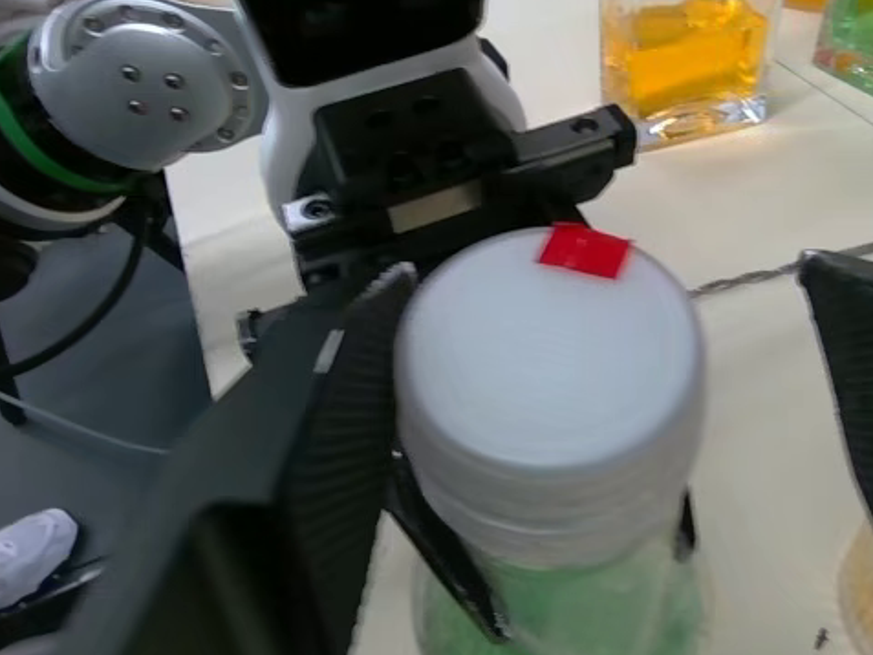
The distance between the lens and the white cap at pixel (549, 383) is 0.086 m.
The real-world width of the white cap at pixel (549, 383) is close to 0.037 m.
